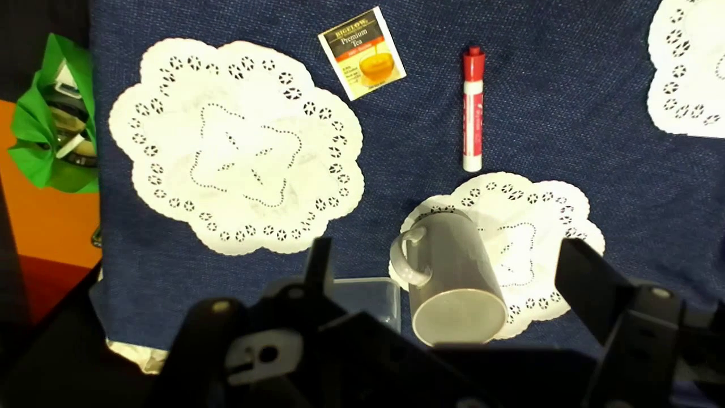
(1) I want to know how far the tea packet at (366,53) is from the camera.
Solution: ~0.357 meters
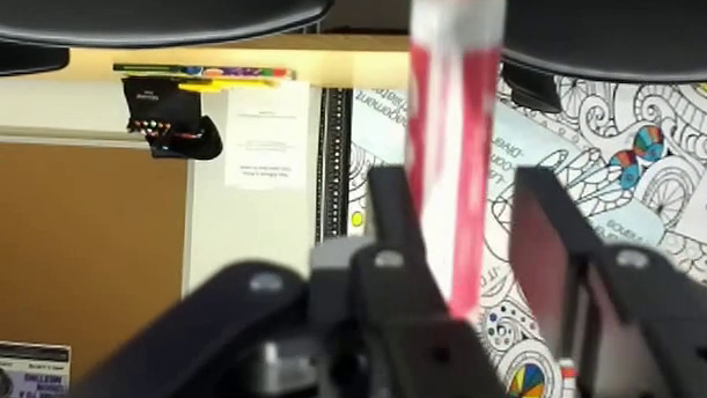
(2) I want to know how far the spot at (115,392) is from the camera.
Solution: ~0.098 meters
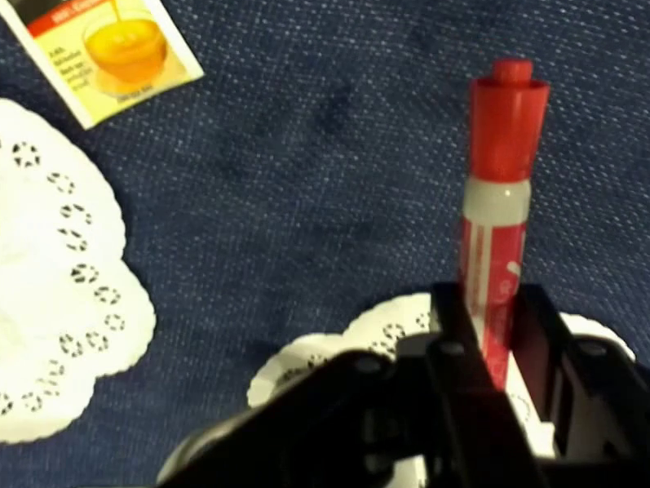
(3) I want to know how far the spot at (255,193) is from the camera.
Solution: ~0.257 meters
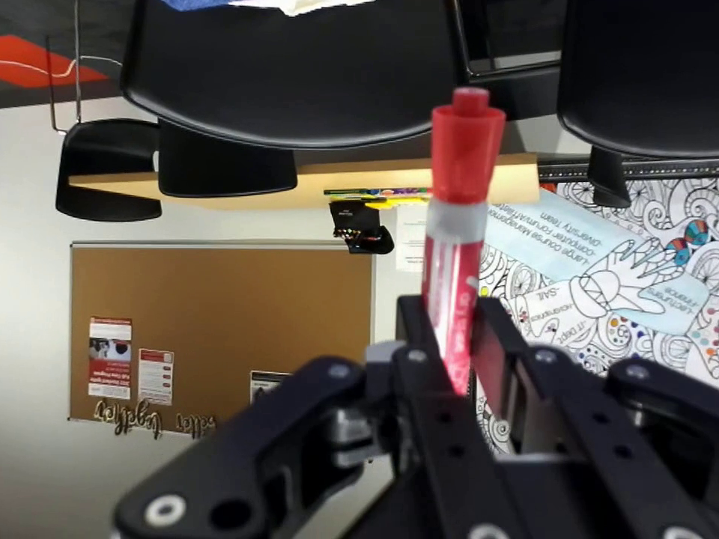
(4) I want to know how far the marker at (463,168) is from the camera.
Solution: ~0.145 meters
